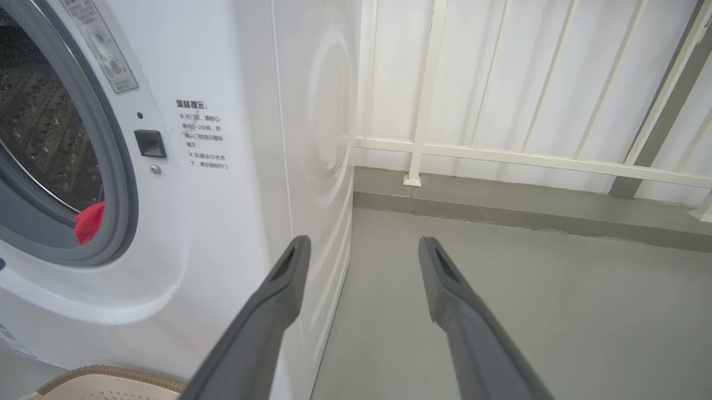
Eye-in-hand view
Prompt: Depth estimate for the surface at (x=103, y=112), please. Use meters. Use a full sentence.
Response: Along the camera's viewing axis, the surface at (x=103, y=112) is 0.219 m out.

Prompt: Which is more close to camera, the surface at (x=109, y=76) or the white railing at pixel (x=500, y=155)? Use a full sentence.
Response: From the camera's viewpoint, the closer of the surface at (x=109, y=76) and the white railing at pixel (x=500, y=155) is the surface at (x=109, y=76).

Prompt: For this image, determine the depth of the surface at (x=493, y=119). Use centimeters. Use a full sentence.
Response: Relative to the camera, the surface at (x=493, y=119) sits at a depth of 112.5 cm.

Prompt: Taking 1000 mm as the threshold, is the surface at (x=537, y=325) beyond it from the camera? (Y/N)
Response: N

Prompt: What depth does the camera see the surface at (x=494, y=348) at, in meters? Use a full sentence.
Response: In camera coordinates, the surface at (x=494, y=348) has a depth of 0.064 m.

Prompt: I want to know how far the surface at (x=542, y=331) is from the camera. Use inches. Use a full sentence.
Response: The distance between the lens and the surface at (x=542, y=331) is 26.2 in.

